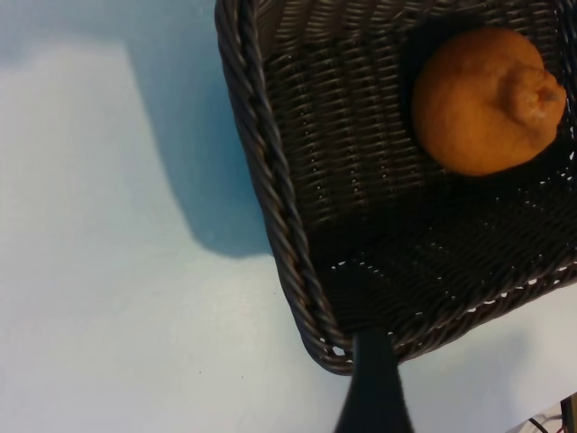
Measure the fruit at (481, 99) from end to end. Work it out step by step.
True size ≈ 9.1 cm
Edge pixels: (444, 44), (523, 162)
Size in pixels = √((523 − 444)² + (162 − 44)²) = 142 px
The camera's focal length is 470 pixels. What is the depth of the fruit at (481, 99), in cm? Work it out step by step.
Distance = focal length × true size ÷ size in pixels = 470 × 9.1 ÷ 142 = 30.1 cm
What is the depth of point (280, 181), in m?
0.213
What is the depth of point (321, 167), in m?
0.305
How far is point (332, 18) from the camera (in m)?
0.275
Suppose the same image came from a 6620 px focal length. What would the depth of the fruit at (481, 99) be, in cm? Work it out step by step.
Distance = focal length × true size ÷ size in pixels = 6620 × 9.1 ÷ 142 = 424.2 cm
